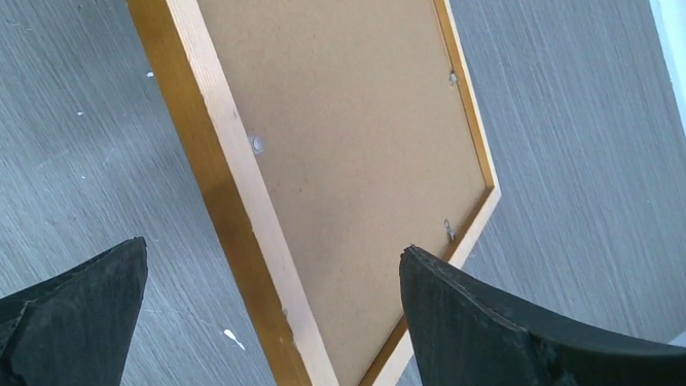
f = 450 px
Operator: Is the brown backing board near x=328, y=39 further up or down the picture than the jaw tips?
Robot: up
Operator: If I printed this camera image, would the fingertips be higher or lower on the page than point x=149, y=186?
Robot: lower
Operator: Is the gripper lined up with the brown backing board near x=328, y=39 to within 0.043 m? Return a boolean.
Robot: true
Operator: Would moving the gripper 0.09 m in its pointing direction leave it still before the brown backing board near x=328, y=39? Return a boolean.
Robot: true
